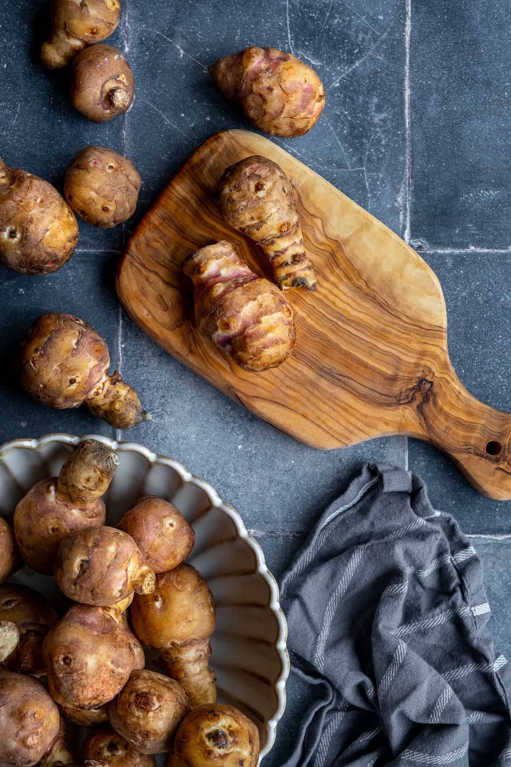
farther object (the small round tuber seen at (181,629) | point (348,570)):
Point (348,570).
the jerusalem artichoke seen at (267,218)–the small round tuber seen at (181,629) distance:
21.0 centimeters.
point (201,179) camera range:
57.5 centimeters.
the jerusalem artichoke seen at (267,218) camera distance:
54.7 centimeters.
distance camera to point (126,343):
58.8 centimeters.
point (318,259) camera range:
58.4 centimeters.
